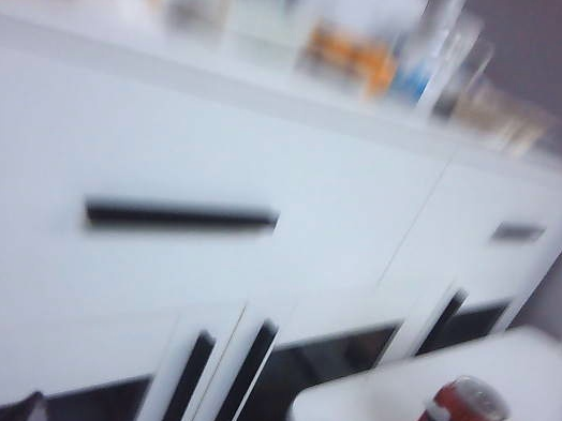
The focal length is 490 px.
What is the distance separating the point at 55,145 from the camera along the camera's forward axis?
0.259 metres

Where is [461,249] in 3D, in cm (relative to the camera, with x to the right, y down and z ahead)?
(24.4, 5.2, 65.8)

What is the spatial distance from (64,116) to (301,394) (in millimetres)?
393

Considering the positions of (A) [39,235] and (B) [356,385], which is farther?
(B) [356,385]

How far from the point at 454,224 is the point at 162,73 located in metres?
0.439

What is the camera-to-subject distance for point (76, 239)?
0.298 meters

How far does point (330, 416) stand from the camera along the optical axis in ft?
1.681

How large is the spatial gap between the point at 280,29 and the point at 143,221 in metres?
0.220

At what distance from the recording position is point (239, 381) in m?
0.489

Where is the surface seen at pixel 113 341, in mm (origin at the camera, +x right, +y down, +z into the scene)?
(-126, 98, 364)

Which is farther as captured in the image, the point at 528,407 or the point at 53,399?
the point at 528,407

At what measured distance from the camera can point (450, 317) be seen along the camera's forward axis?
750 mm

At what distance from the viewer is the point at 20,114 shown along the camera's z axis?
241 mm

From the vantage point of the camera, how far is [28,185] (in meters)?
0.262

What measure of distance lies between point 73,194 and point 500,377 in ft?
2.269

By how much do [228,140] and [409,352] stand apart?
1.852 feet

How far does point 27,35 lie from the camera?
225 mm

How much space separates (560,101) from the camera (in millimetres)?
835

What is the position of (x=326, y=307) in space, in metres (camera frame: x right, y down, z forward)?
(0.050, 0.107, 0.532)

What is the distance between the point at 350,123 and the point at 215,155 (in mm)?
124

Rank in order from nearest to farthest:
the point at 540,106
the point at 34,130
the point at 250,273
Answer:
the point at 34,130 < the point at 250,273 < the point at 540,106

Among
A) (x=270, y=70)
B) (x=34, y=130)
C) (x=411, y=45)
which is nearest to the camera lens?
(x=34, y=130)

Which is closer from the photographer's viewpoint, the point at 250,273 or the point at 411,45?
the point at 250,273
